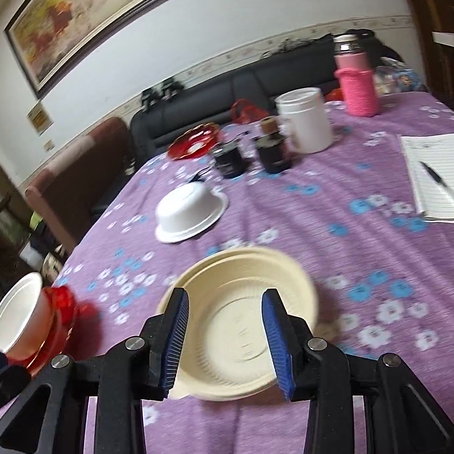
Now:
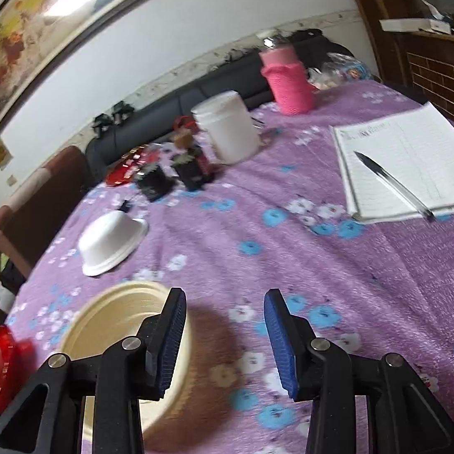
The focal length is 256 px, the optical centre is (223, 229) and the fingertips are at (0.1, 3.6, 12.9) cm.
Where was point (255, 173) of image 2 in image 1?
[333, 166]
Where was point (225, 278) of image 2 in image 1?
[317, 253]
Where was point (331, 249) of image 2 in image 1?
[406, 237]
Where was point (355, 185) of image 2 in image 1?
[421, 189]
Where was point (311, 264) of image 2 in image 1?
[393, 247]
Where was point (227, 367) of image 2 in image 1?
[326, 326]
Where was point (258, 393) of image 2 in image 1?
[354, 346]
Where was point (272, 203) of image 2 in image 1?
[355, 194]
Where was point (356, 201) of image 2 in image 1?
[422, 203]
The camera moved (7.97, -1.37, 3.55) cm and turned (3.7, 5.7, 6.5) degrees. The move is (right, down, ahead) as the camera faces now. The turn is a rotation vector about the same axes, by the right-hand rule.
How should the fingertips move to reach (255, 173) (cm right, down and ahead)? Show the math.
Match in image 1: (333, 166)
Lens distortion: too large to triangulate
Depth by eye ≈ 36.1 cm
Right of the camera = (x − centre x) × depth / focal length = (255 − 223) × 36.1 / 256 = 4.5 cm
Down from the camera = (y − centre y) × depth / focal length = (173 − 229) × 36.1 / 256 = -7.9 cm
Offset = (right, down, depth) − fingertips = (4.5, -7.9, 36.1) − (0.1, 3.6, 12.9) = (4.4, -11.5, 23.2) cm
Between the fingers? no
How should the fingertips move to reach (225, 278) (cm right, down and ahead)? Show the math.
Match in image 1: (317, 253)
Lens distortion: too large to triangulate
Depth by eye ≈ 24.0 cm
Right of the camera = (x − centre x) × depth / focal length = (225 − 223) × 24.0 / 256 = 0.2 cm
Down from the camera = (y − centre y) × depth / focal length = (278 − 229) × 24.0 / 256 = 4.6 cm
Offset = (right, down, depth) − fingertips = (0.2, 4.6, 24.0) − (0.1, 3.6, 12.9) = (0.1, 1.0, 11.1) cm
Between the fingers? no
